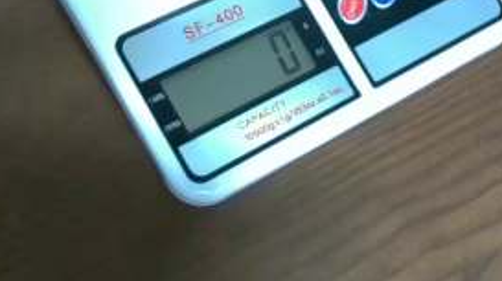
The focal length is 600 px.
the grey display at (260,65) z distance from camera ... 0.205 m
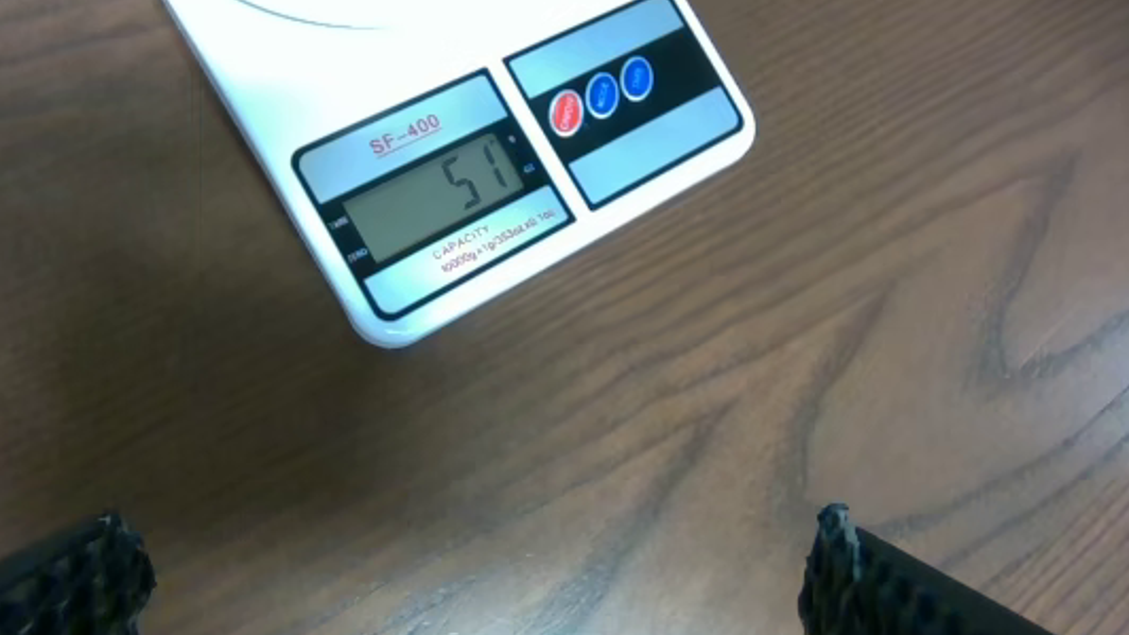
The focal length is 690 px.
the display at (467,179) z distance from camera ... 0.204 m
